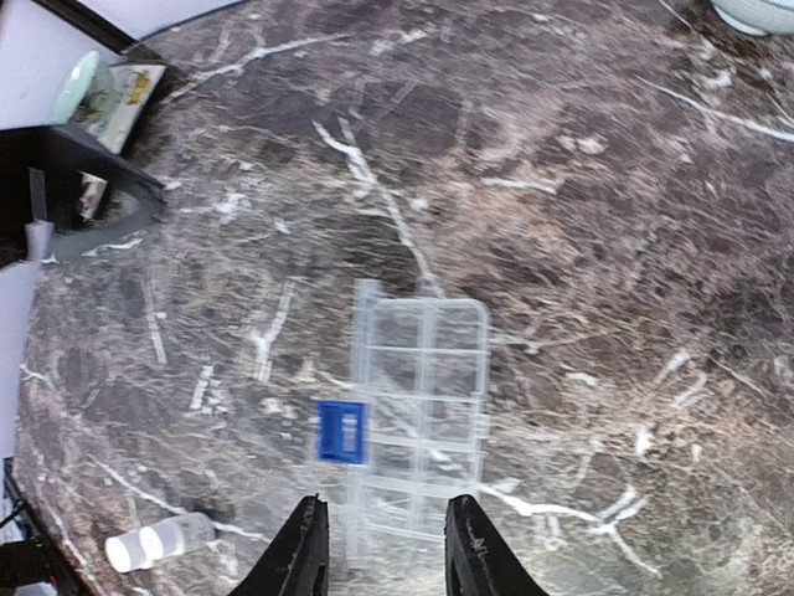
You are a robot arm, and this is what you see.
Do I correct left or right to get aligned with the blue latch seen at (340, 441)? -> Going by the photo, left.
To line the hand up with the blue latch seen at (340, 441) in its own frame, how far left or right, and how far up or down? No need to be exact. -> It's 2 centimeters left and 3 centimeters down.
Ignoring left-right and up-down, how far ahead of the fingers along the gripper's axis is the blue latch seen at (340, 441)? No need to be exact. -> Approximately 6 centimeters.
